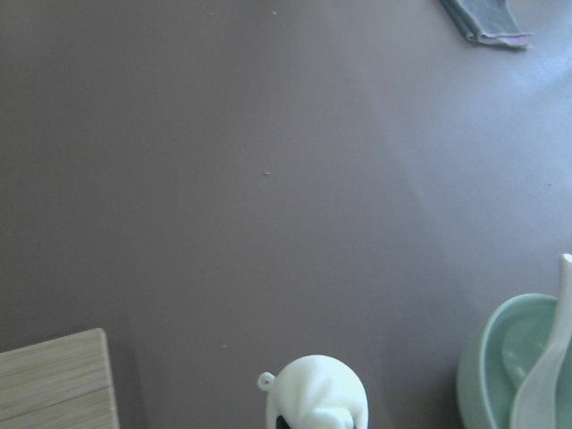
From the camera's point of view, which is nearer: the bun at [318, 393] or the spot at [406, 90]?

bun at [318, 393]

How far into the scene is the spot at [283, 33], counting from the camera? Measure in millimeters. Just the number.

405

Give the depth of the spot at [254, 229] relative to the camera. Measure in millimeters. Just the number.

295

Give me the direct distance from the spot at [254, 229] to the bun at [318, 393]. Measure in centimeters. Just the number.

15.1

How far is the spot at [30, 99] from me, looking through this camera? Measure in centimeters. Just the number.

30.7

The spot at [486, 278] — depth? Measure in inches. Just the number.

12.7

